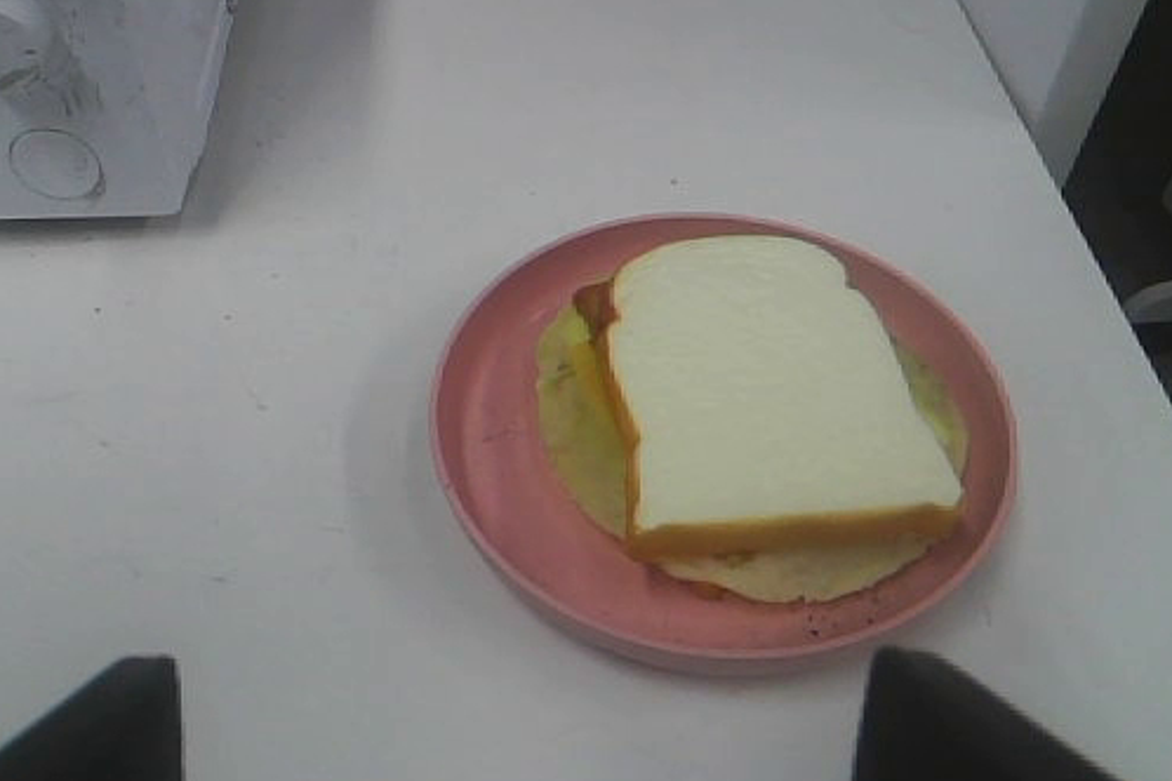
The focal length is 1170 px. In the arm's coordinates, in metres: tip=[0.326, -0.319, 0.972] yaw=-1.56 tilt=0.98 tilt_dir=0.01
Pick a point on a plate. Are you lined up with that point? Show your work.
Plate: at (485, 466)
Spot straight below the gripper: below the image
Error right in the image ≈ -0.005 m
Error up in the image ≈ 0.201 m
Image right, in the arm's axes = (cos(yaw), sin(yaw)) = (cos(-1.56), sin(-1.56)) = (0.011, -1.000)
Image up, in the arm's axes = (-sin(yaw), cos(yaw)) = (1.000, 0.011)
Move = error right · image right + error up · image up = -0.005 · (0.011, -1.000) + 0.201 · (1.000, 0.011) = (0.201, 0.007) m
New position = tip + move = (0.326, -0.319) + (0.201, 0.007) = (0.527, -0.312) m
Distance to move = √(0.201² + 0.007²) = 0.201 m
Lined up (within 0.02 m)? 0.201 ≥ 0.02, so no
